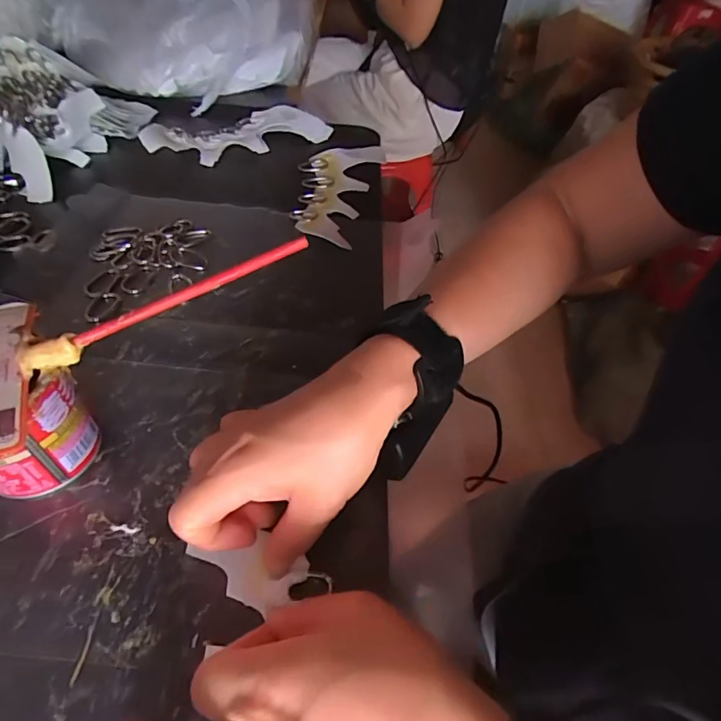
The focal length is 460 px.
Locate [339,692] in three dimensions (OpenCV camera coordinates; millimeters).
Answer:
(-7, 116, 161)

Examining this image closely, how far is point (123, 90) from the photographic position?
58.5cm

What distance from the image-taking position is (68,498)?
0.260 meters

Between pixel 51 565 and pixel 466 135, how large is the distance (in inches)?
59.31

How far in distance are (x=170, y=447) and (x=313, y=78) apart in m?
1.253

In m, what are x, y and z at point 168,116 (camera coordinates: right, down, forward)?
(-0.240, -0.306, 0.579)

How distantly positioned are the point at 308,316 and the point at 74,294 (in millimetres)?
187

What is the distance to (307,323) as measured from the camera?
0.360 meters

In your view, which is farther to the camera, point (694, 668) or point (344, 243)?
point (344, 243)

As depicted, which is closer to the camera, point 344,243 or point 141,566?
point 141,566

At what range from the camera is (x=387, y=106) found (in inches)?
45.63

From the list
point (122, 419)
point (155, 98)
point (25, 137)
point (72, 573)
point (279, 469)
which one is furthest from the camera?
point (155, 98)

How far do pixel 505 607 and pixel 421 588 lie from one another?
0.119 meters

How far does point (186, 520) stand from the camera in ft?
0.696

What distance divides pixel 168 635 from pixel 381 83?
1281 mm

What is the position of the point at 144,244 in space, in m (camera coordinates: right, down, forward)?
(-0.189, -0.101, 0.404)

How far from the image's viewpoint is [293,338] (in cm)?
34.7

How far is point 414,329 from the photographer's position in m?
0.230

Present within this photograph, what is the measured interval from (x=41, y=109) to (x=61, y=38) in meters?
0.222

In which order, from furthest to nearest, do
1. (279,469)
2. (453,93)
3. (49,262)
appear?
1. (453,93)
2. (49,262)
3. (279,469)

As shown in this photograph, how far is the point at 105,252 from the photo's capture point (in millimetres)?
396

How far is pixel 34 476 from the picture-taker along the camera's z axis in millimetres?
246
